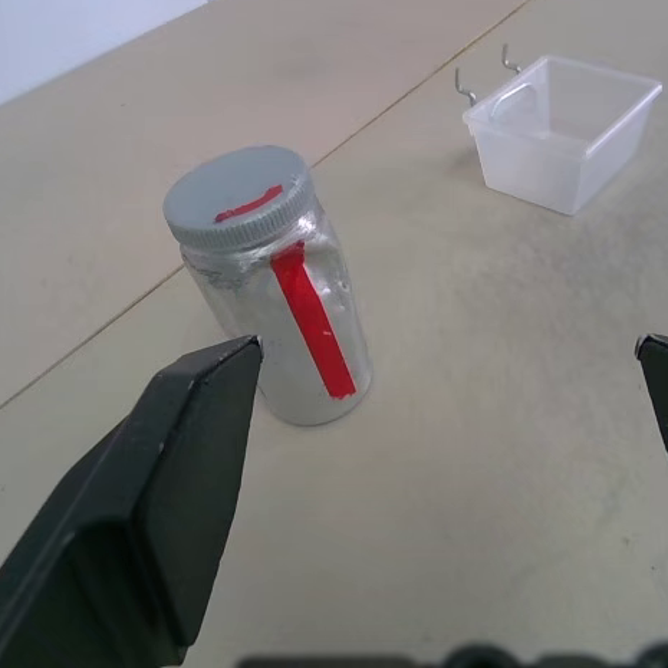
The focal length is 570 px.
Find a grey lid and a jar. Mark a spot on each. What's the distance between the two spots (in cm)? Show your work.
Grey lid: pixel (239, 200), depth ≈ 18.3 cm
Jar: pixel (250, 229), depth ≈ 17.6 cm
Gap across the image ≈ 1.2 cm
Depth gap = 18.3 - 17.6 = 0.7 cm
Straight-line distance = √(gap across the image² + depth gap²) = √(1.2² + 0.7²) = 1.4 cm
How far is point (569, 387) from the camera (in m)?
0.241
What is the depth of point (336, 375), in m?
0.228
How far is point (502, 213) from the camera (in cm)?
32.4
